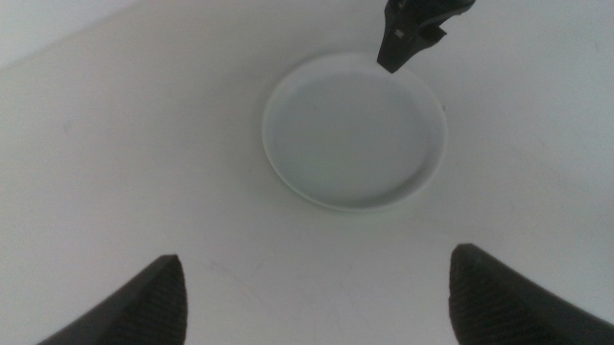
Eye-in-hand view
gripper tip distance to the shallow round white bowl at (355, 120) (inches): 15.1
